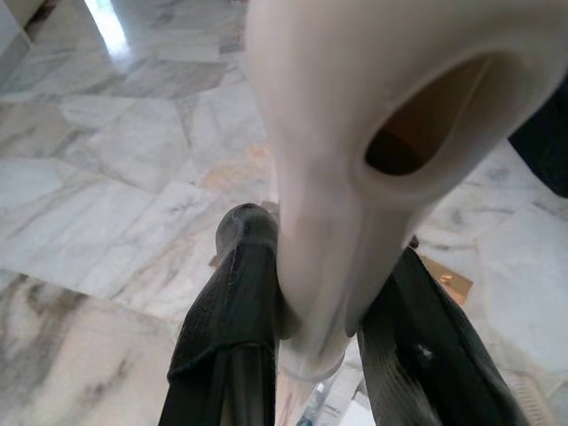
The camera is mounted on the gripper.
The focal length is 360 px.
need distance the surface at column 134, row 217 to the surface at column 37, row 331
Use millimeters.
348
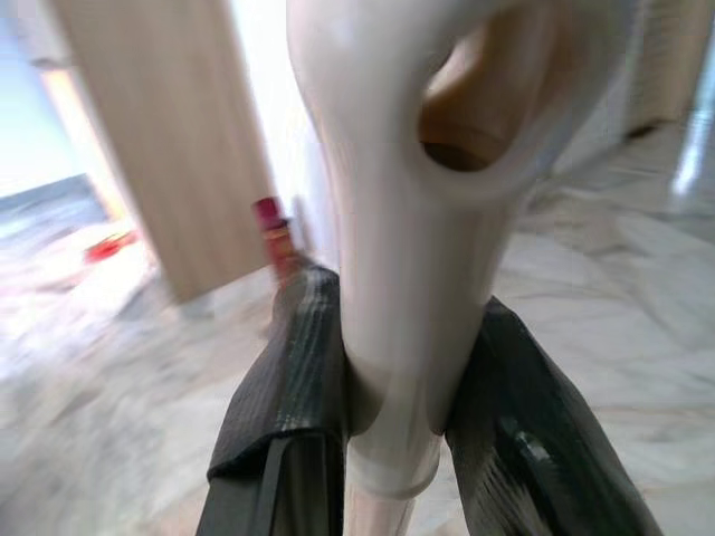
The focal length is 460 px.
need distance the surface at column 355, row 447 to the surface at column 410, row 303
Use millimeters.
42
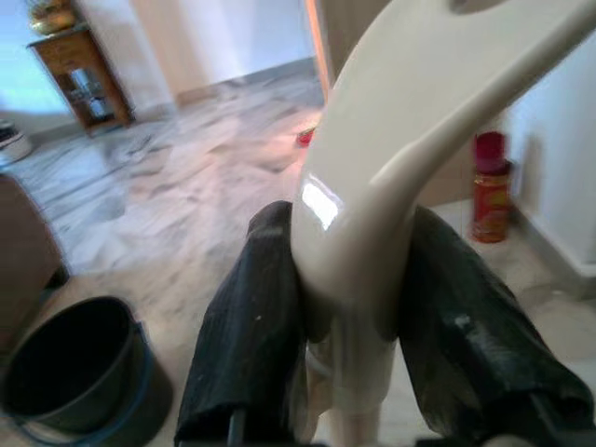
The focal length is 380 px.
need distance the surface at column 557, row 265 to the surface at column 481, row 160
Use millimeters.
302
